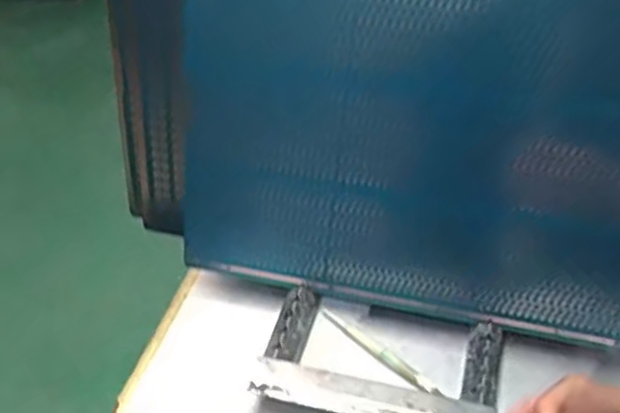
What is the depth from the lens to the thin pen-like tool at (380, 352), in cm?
66.3
